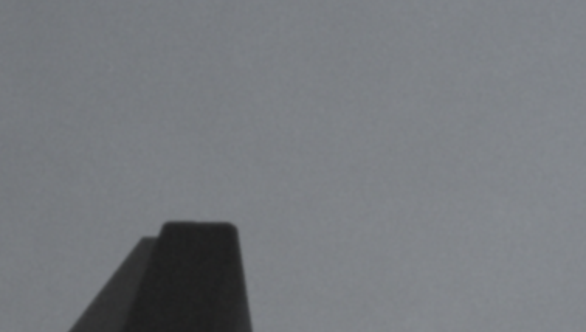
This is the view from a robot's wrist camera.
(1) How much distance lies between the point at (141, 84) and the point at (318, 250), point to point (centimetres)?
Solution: Around 10.6 cm, point to point.
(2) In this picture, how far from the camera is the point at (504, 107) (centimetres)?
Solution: Somewhere near 29.8 cm.
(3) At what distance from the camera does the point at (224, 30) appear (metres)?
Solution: Maybe 0.292 m.
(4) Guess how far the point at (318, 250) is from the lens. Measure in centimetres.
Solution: About 35.4 cm.
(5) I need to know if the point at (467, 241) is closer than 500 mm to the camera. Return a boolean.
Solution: true
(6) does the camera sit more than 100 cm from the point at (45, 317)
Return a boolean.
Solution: false
